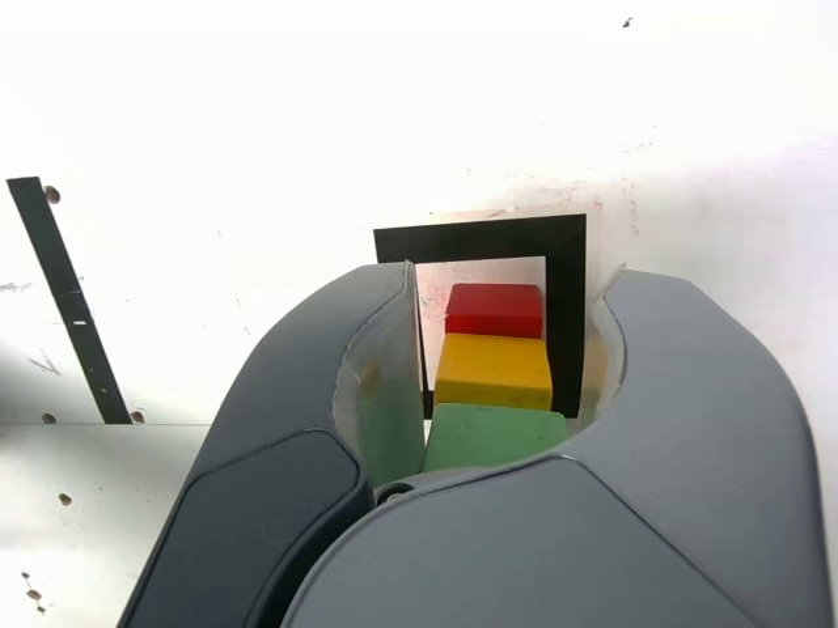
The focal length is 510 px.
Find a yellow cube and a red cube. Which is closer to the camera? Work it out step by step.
Yellow cube: at (485, 369), depth ≈ 19.2 cm
Red cube: at (481, 308), depth ≈ 21.9 cm
Comparison: 19.2 < 21.9
Answer: yellow cube
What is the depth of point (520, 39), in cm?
20.4
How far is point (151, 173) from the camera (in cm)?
24.9
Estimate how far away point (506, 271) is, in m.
0.241
